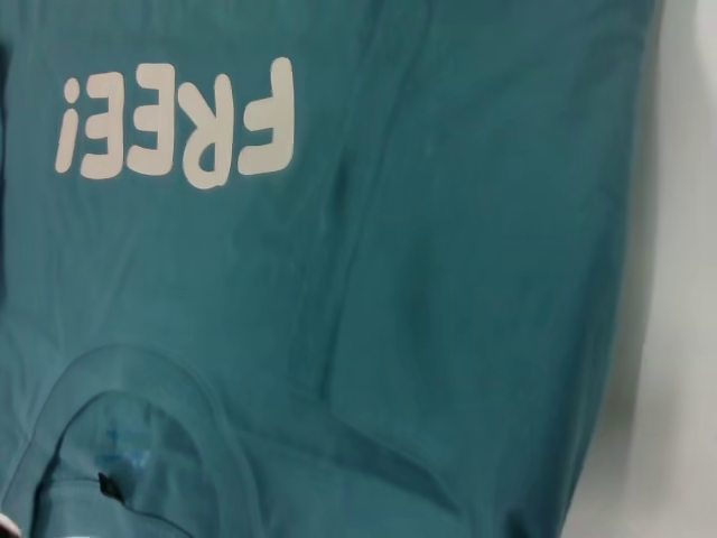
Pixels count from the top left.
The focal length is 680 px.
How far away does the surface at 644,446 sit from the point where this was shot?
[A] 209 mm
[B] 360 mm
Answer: A
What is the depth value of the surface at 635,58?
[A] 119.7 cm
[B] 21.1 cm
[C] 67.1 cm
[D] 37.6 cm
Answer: B
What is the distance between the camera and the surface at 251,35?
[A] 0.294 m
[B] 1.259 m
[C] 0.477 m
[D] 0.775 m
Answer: A
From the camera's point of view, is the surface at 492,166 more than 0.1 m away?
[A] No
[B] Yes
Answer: B
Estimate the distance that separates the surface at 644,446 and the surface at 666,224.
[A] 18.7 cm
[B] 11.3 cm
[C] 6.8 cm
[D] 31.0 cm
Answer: C
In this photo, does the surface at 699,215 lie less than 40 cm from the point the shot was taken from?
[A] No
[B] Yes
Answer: B
